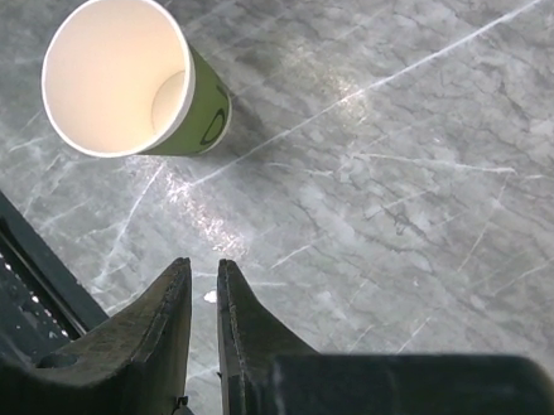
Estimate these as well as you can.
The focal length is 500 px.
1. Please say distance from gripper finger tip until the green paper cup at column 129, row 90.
21.7 cm.
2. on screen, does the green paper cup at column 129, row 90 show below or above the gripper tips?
Above.
